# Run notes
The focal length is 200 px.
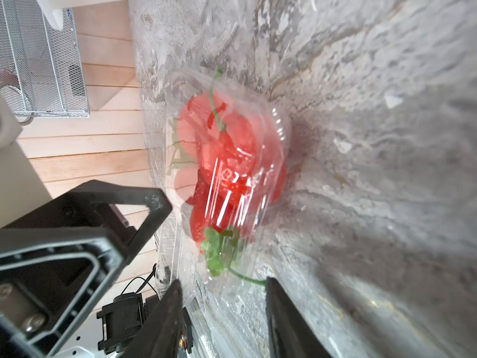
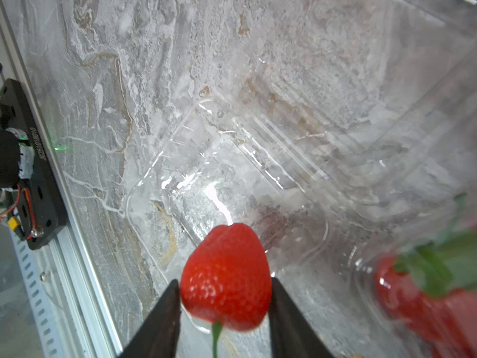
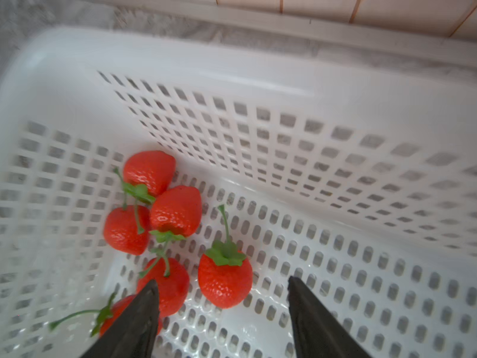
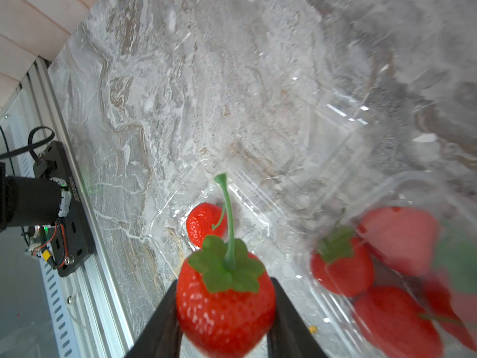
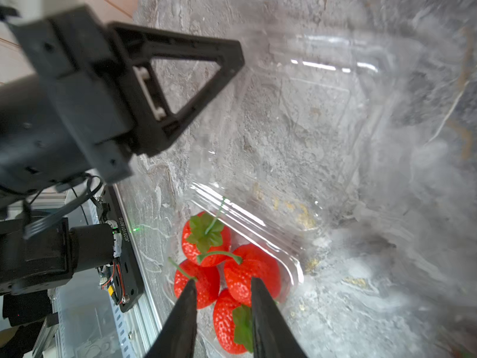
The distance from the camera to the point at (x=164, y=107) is 11.3 cm.
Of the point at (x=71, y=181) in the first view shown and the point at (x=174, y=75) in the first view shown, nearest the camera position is the point at (x=174, y=75) in the first view shown.
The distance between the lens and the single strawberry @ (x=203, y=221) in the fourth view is 17.7 cm.
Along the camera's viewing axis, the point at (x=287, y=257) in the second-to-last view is 18.1 cm out.
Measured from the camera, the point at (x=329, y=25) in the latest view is 14.6 cm away.
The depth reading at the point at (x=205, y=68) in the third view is 8.5 cm.
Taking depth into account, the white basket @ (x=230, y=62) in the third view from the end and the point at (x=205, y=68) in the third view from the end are 1.1 cm apart.
